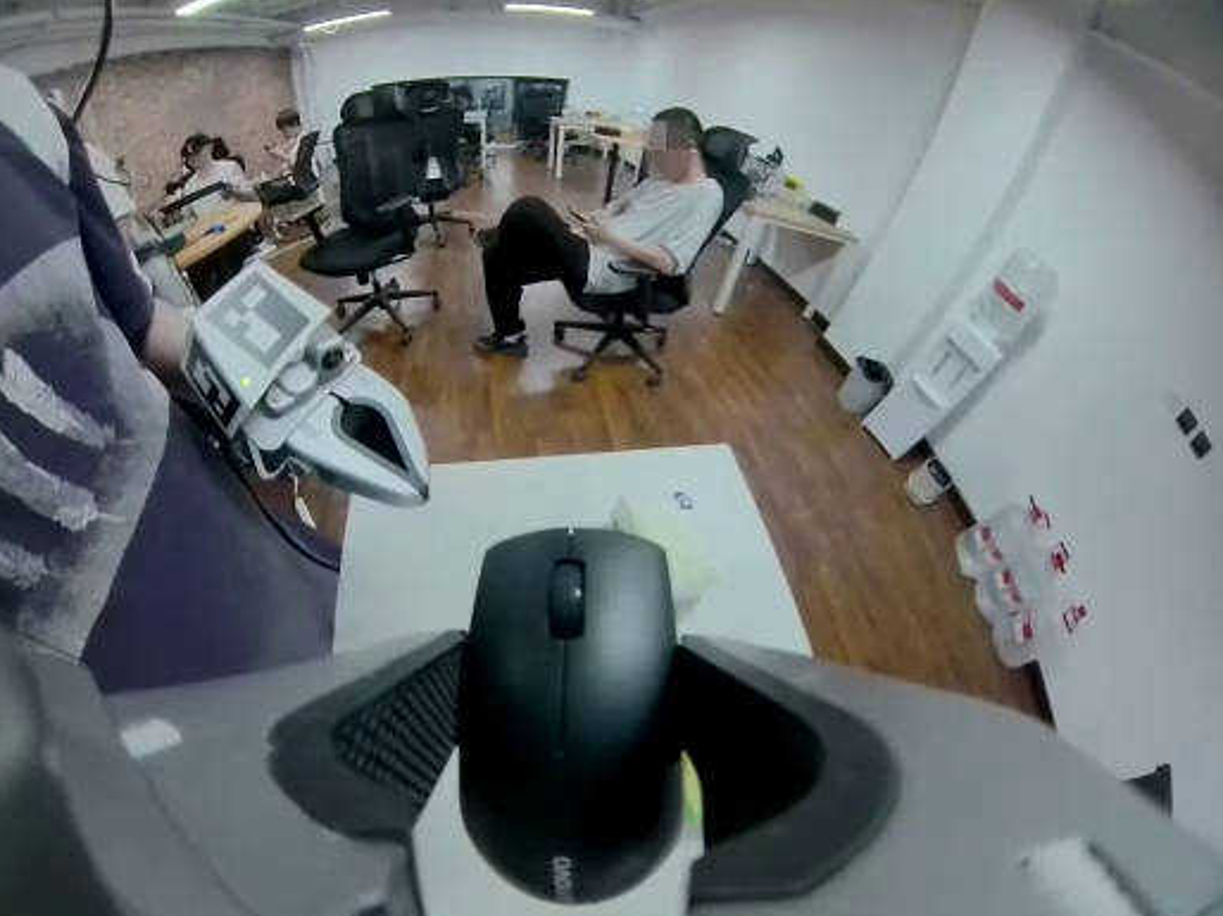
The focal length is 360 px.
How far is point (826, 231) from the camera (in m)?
1.918
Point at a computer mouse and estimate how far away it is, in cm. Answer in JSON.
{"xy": [569, 743], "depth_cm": 8.5}
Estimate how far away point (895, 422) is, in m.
1.662
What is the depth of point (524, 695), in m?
0.091
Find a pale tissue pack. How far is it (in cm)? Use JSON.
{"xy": [665, 519], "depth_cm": 42.3}
